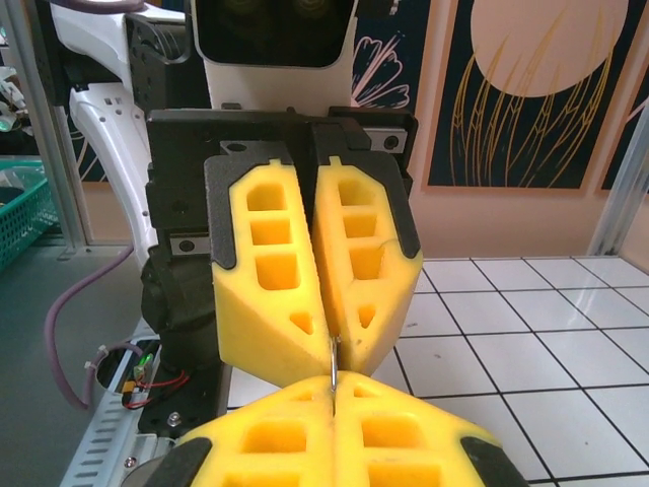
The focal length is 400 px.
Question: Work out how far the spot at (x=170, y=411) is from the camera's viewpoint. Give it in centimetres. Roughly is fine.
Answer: around 39 cm

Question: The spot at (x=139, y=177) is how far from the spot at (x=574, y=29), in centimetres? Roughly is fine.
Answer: around 70 cm

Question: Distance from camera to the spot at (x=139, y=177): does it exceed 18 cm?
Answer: yes

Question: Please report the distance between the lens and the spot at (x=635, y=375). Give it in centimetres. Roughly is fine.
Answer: around 48 cm

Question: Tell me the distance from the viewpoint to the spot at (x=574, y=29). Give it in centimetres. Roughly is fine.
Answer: around 64 cm

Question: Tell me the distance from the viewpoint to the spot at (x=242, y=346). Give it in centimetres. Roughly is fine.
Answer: around 10 cm

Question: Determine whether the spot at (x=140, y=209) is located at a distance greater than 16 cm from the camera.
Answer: yes

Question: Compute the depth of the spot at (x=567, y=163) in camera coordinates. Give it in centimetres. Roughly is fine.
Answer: around 74 cm

